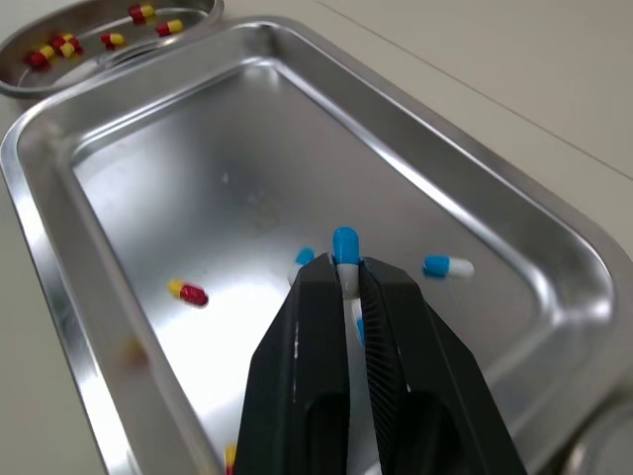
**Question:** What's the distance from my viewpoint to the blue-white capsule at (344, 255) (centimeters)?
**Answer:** 10.4 centimeters

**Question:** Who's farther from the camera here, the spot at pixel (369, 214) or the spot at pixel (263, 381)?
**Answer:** the spot at pixel (369, 214)

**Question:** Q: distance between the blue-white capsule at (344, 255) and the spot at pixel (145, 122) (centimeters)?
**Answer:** 21.9 centimeters

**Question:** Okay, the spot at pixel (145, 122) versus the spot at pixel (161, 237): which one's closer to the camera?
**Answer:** the spot at pixel (161, 237)

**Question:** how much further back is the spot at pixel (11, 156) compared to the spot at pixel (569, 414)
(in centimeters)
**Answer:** 8.4 centimeters

